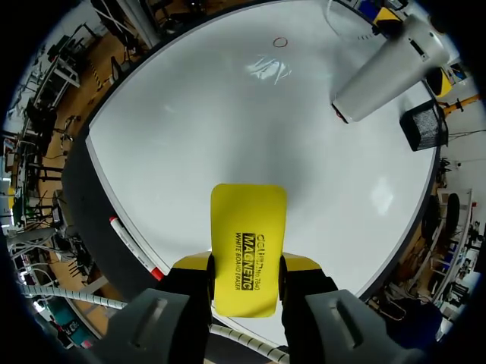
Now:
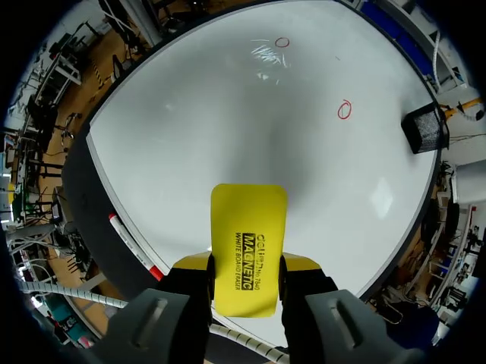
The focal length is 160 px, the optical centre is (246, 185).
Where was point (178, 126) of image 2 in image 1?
[177, 127]
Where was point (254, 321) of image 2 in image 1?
[255, 321]
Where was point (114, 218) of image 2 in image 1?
[114, 220]
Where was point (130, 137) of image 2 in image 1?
[129, 139]
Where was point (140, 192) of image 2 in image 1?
[140, 194]
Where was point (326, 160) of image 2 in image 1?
[325, 160]
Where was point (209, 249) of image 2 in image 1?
[210, 249]
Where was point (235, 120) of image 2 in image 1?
[234, 121]
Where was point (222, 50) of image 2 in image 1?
[220, 51]
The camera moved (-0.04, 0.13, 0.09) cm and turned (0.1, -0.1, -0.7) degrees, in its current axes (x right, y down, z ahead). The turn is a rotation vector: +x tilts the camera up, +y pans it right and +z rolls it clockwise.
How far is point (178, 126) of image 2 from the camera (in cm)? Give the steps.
Match in image 1: (177, 127)
Lens distortion: too large to triangulate
Depth ≈ 18.5 cm
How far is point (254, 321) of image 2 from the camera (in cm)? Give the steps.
Match in image 1: (255, 321)
Lens distortion: too large to triangulate
Depth ≈ 18.1 cm
